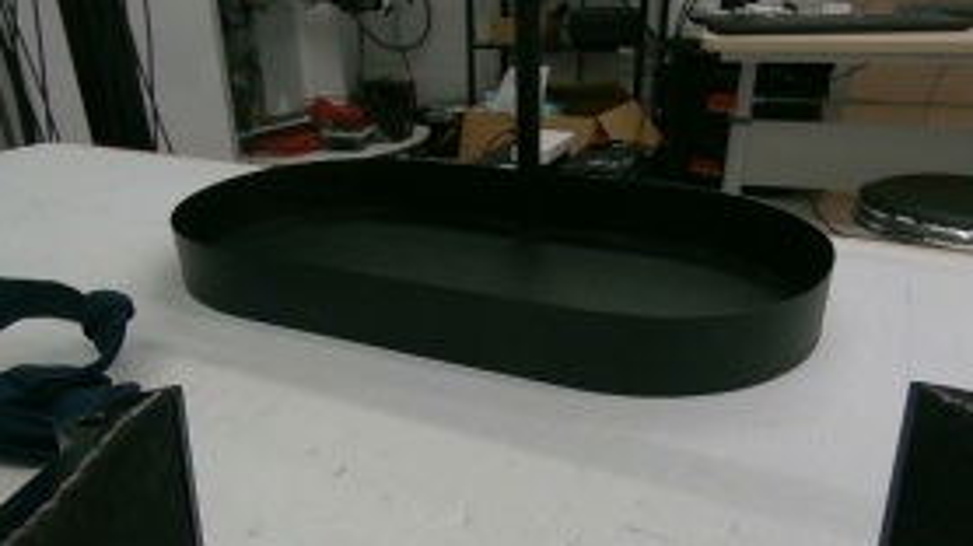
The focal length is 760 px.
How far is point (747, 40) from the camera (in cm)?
126.0
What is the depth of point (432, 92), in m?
3.127
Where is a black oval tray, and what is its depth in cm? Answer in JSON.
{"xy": [600, 285], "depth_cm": 34.3}
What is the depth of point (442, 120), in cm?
286.3
